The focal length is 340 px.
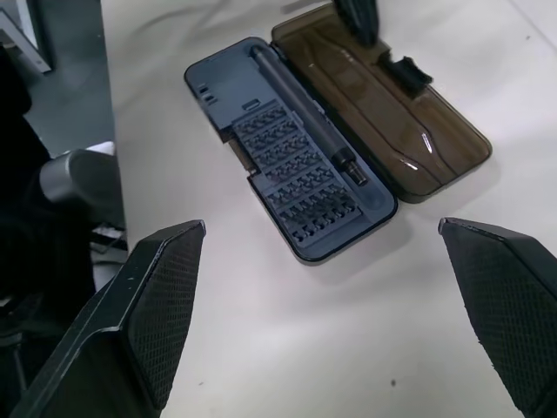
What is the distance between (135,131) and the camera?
11.26 inches

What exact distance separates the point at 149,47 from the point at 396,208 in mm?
273

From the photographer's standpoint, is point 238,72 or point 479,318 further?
point 238,72

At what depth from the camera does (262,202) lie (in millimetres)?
241

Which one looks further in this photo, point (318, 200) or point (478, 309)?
point (318, 200)

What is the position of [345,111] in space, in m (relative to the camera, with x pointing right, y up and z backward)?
(0.056, 0.077, -0.272)

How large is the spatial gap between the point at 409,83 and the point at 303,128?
98 millimetres

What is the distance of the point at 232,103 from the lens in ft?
0.911

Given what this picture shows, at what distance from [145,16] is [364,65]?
22.8cm

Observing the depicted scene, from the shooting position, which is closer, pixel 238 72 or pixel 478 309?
pixel 478 309

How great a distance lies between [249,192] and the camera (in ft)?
0.831

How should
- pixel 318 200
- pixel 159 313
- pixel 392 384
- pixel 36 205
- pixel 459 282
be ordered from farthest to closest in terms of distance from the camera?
1. pixel 36 205
2. pixel 318 200
3. pixel 392 384
4. pixel 459 282
5. pixel 159 313

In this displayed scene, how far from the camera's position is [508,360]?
0.072 metres

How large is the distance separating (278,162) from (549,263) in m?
0.198

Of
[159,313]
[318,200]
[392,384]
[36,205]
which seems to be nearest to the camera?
[159,313]

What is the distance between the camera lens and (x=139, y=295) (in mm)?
62

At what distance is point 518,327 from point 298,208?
172 millimetres

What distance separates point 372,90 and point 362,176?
85mm

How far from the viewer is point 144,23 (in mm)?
342

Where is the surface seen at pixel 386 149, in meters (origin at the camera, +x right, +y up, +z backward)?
(0.084, 0.044, -0.254)

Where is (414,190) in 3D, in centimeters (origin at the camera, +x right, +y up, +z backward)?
(9.8, 1.3, -23.8)

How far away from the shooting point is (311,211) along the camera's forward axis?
23.4cm

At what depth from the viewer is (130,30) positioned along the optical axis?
13.39 inches
